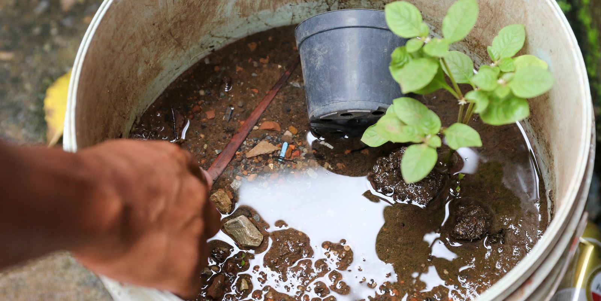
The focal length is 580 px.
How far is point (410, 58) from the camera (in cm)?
32.4
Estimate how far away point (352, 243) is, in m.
0.380
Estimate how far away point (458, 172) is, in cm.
39.6
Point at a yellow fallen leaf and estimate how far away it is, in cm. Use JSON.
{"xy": [56, 108], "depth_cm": 48.9}
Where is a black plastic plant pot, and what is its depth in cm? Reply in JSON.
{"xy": [347, 69], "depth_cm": 37.9}
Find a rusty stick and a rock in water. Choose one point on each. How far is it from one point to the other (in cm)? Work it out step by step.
Rusty stick: pixel (248, 124), depth ≈ 41.9 cm
Rock in water: pixel (398, 186), depth ≈ 38.7 cm
Gap in the image plane ≈ 11.1 cm
Depth gap = 41.9 − 38.7 = 3.2 cm
Straight-line distance = √(gap in the image plane² + depth gap²) = √(11.1² + 3.2²) = 11.6 cm
